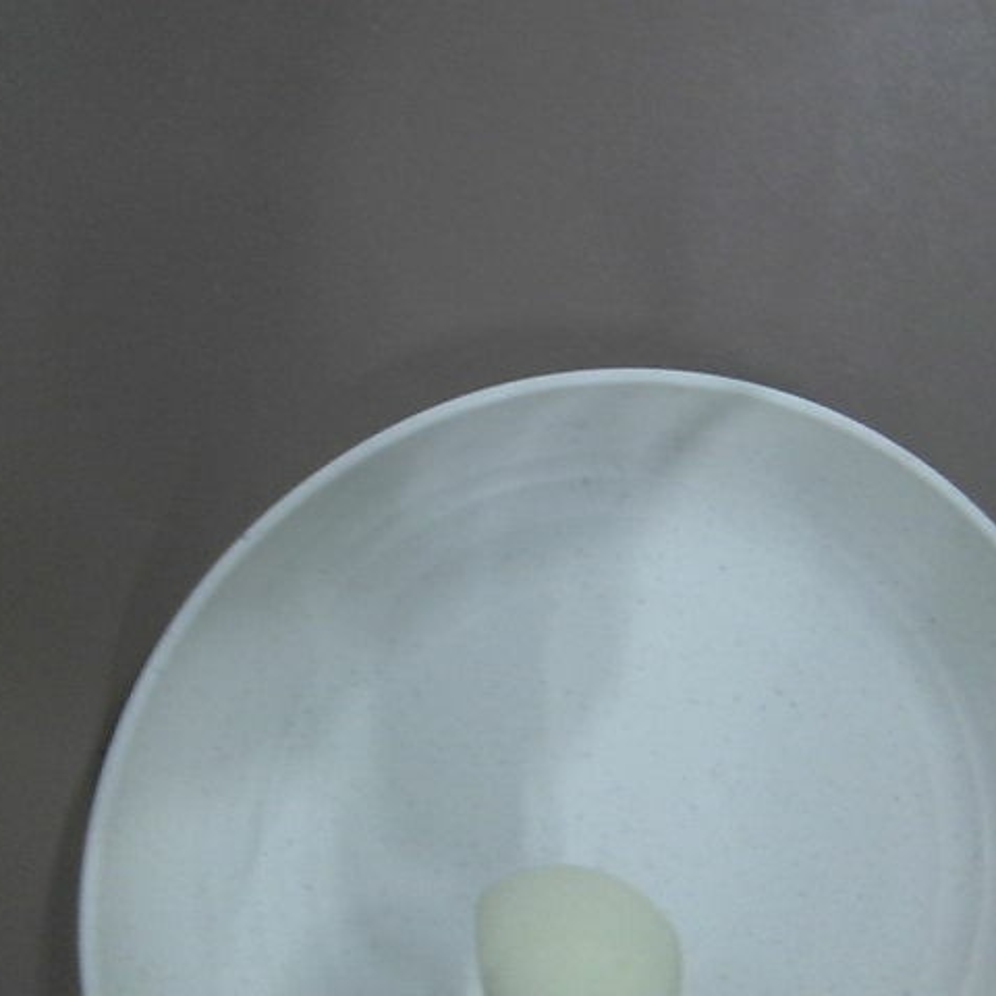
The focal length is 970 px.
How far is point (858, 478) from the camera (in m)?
0.195
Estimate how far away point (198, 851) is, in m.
0.183
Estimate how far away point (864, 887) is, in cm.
20.3
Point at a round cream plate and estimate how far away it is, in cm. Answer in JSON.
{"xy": [654, 627], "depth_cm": 20.4}
